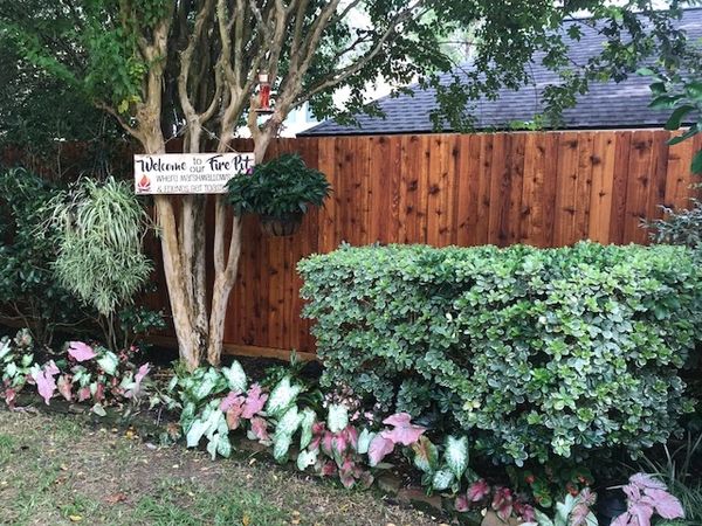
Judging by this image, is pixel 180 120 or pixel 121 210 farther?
pixel 180 120

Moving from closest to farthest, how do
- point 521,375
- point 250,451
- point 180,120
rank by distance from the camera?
point 521,375, point 250,451, point 180,120

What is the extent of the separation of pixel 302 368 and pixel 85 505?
1.76m

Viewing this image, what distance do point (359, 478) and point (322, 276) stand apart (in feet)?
3.48

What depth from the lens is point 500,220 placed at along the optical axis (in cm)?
421

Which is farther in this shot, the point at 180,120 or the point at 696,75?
the point at 180,120

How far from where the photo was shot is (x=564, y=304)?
2543 millimetres

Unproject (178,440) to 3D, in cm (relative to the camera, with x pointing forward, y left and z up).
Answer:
(371, 101, -104)

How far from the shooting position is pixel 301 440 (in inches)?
131

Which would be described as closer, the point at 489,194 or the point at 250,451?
the point at 250,451

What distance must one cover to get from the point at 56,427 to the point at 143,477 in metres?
0.97

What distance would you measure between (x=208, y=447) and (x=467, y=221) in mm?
2192

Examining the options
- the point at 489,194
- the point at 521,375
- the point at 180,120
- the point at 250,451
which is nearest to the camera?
the point at 521,375

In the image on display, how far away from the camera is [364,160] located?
456 centimetres

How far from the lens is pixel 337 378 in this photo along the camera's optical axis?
347 cm

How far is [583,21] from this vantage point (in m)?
5.10

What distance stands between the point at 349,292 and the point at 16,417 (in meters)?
2.39

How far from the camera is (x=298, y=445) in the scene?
341cm

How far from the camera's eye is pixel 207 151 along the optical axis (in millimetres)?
4859

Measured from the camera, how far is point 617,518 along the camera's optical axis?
8.76ft

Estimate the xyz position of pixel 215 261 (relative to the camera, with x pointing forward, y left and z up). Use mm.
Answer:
(4551, 971, 13)

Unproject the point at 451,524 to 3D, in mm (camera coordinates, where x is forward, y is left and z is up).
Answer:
(2938, -464, -1212)

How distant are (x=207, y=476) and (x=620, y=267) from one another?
2.28 meters
